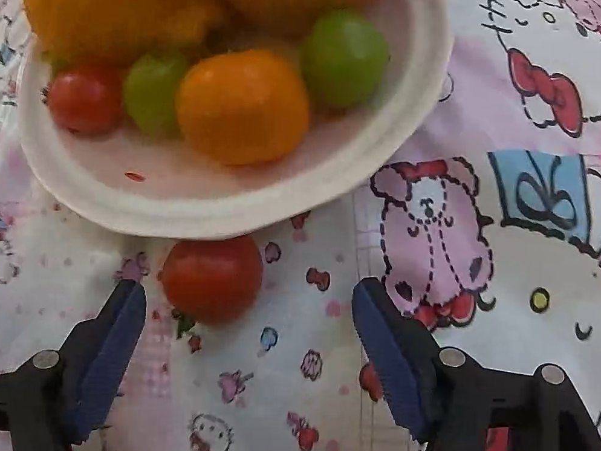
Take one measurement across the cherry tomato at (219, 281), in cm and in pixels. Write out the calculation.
True size ≈ 3.3 cm
Edge pixels: (162, 286), (262, 278)
Apparent size = √((262 - 162)² + (286 - 278)²) = 100 px
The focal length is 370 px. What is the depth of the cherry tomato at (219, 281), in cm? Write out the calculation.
Distance from the camera = focal length · true size / apparent size = 370 · 3.3 / 100 = 12.2 cm
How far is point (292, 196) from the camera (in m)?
0.109
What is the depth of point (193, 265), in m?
0.114
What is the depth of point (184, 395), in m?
0.122
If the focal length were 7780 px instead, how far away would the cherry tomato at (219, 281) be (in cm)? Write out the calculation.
Distance from the camera = focal length · true size / apparent size = 7780 · 3.3 / 100 = 256.7 cm
